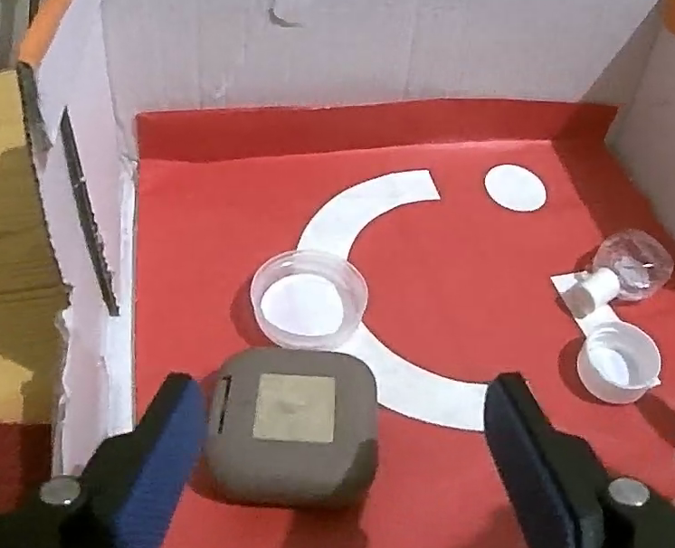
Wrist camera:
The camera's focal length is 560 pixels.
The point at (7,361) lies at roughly 179 mm from the camera.
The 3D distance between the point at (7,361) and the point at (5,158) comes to 131 mm.
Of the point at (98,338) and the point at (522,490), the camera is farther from the point at (98,338).
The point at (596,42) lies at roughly 247 mm from the camera.
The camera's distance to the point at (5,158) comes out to 254 mm.
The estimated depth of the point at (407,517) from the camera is 158 mm.
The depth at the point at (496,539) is 154 mm.
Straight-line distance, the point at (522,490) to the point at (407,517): 79 mm.
